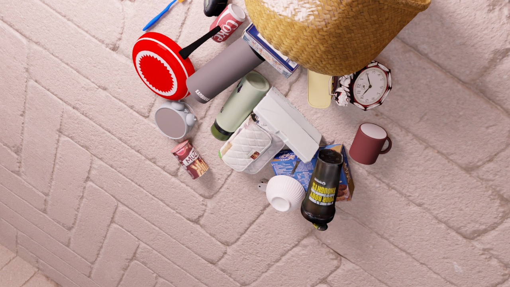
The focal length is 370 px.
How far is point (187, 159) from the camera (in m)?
1.182
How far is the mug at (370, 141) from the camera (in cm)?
94.5
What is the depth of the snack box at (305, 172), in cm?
106.4
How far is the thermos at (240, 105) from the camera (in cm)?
103.7
